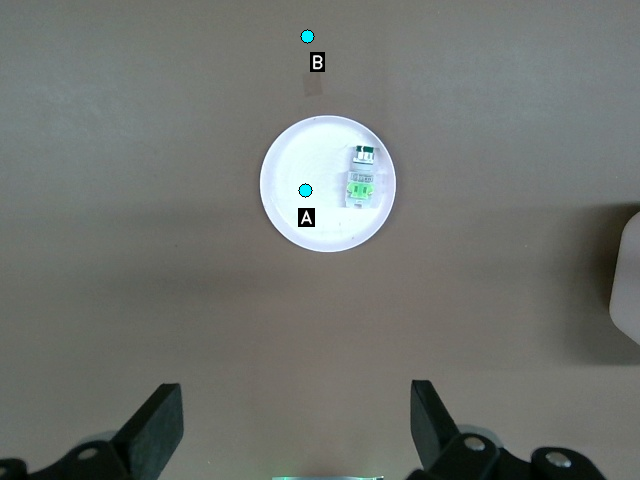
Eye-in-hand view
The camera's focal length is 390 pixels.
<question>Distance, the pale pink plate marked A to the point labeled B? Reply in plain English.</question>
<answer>Around 199 millimeters, point to point.</answer>
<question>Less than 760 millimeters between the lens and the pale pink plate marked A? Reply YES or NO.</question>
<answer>YES.</answer>
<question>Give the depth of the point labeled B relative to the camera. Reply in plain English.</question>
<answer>That's 497 millimeters.</answer>
